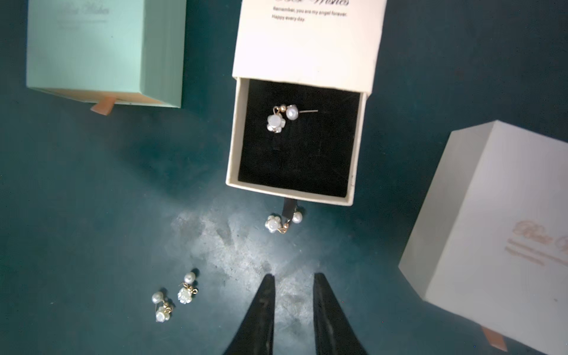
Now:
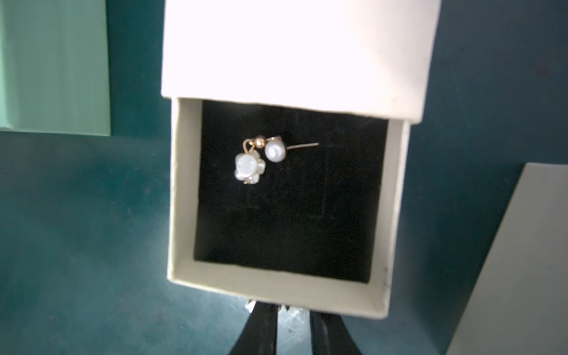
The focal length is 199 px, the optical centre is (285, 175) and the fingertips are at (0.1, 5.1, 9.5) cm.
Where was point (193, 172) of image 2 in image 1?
[242, 125]
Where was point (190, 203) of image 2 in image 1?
[239, 144]
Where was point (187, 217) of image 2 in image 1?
[237, 152]
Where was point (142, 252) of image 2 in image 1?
[195, 189]
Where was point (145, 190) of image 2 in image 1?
[201, 145]
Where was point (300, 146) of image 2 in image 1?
[307, 111]
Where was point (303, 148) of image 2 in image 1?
[309, 112]
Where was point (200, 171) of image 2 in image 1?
[245, 126]
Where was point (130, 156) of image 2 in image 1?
[192, 122]
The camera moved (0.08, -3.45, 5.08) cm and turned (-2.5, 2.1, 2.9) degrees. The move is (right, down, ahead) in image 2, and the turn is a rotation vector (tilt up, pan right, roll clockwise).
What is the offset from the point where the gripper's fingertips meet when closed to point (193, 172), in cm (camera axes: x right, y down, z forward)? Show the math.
In image 1: (242, 125)
Lens distortion: small, but non-square pixels can throw off triangulation
Depth by eye ≈ 8.1 cm
Right of the camera = (x - centre x) · depth / focal length = (193 - 285) · 8.1 / 199 = -3.7 cm
Down from the camera = (y - centre y) · depth / focal length = (172 - 175) · 8.1 / 199 = -0.1 cm
From the fingertips = (right, down, depth) - fingertips = (-3.7, -0.1, 8.1) - (0.1, 5.1, 9.5) = (-3.8, -5.2, -1.4) cm
Between the fingers? no
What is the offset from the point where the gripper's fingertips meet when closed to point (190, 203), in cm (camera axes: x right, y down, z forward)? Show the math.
In image 1: (239, 144)
Lens distortion: small, but non-square pixels can throw off triangulation
Depth by eye ≈ 8.1 cm
Right of the camera = (x - centre x) · depth / focal length = (190 - 285) · 8.1 / 199 = -3.9 cm
Down from the camera = (y - centre y) · depth / focal length = (203 - 175) · 8.1 / 199 = 1.1 cm
From the fingertips = (right, down, depth) - fingertips = (-3.9, 1.1, 8.1) - (0.1, 5.1, 9.5) = (-4.0, -4.0, -1.4) cm
Between the fingers? no
